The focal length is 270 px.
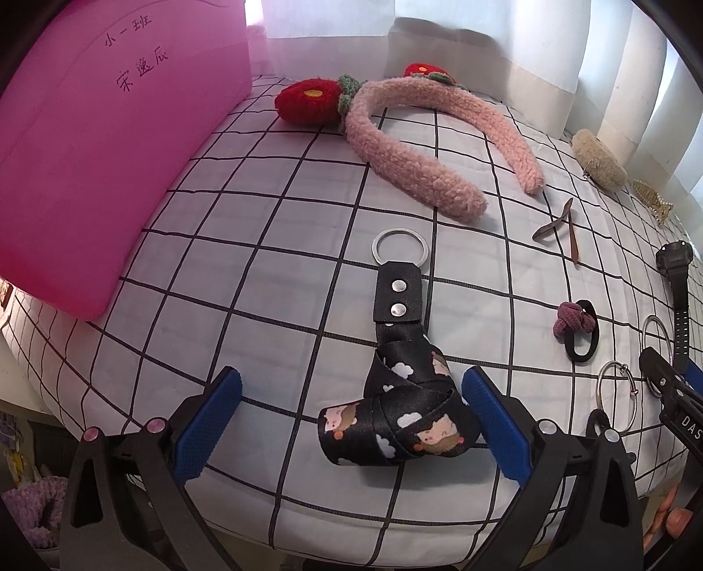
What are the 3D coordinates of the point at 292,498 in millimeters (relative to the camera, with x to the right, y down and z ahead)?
(-25, 86, 87)

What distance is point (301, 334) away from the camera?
0.391ft

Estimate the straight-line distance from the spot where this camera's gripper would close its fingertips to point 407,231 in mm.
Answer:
76

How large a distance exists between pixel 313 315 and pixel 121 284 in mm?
137

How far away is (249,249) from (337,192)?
6.3 cm

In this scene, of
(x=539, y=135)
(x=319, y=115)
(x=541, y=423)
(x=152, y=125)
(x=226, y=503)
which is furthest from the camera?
(x=539, y=135)

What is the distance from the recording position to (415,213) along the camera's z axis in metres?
0.150

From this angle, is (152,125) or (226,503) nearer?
(226,503)

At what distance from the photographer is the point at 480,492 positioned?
0.282ft

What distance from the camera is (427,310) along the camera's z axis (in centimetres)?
12.4

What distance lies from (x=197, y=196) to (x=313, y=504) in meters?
0.197

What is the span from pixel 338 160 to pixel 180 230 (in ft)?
0.384

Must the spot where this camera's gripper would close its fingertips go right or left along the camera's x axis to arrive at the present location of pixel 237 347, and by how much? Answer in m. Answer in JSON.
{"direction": "left", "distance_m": 0.053}

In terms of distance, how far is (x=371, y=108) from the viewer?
0.177 m

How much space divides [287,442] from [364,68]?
321 millimetres

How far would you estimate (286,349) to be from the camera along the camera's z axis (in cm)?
11.6

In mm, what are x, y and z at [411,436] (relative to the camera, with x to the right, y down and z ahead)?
(17, 42, 69)

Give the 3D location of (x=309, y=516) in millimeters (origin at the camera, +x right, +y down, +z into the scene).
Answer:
(-18, 94, 84)

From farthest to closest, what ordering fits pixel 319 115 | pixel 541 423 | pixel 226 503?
1. pixel 319 115
2. pixel 226 503
3. pixel 541 423

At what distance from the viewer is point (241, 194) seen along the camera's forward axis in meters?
0.158

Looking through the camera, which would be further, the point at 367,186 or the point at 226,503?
the point at 367,186

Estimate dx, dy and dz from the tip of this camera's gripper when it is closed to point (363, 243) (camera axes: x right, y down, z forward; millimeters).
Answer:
(6, -61, 10)

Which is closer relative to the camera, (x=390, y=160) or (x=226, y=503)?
(x=226, y=503)

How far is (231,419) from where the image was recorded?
0.333ft

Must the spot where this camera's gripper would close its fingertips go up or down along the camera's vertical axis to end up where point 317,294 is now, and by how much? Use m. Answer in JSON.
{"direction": "up", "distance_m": 0.035}

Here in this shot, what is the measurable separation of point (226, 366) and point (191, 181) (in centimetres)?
15.1

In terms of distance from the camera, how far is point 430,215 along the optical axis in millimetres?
150
